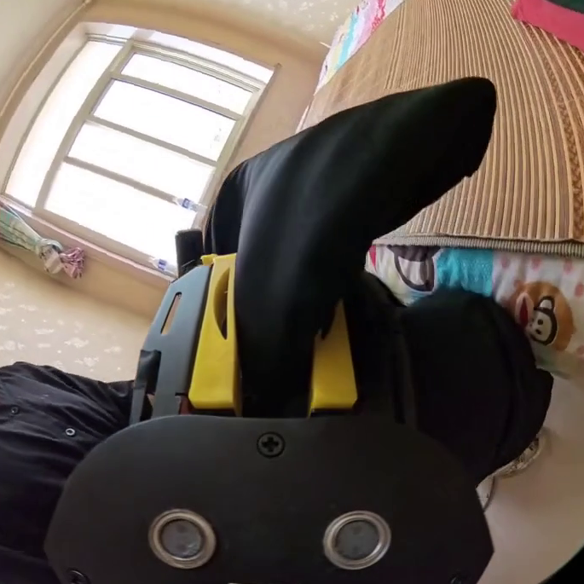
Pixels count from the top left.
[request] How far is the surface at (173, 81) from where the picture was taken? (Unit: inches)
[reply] ~48.0 in.
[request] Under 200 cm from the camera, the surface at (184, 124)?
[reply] Yes.
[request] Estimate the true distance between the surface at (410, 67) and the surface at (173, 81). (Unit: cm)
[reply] ~189.6 cm.
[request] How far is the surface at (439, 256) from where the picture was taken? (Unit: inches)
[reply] ~8.1 in.
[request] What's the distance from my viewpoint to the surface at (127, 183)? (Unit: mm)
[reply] ~1281 mm.
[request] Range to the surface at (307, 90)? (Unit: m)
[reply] ~1.330 m.
